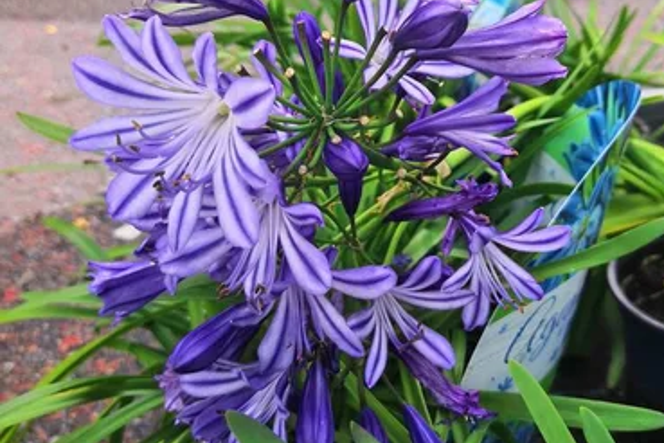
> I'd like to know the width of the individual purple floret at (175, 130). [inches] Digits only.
1.8
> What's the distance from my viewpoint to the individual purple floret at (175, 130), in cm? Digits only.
37.5
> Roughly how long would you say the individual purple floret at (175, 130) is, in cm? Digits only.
6.4
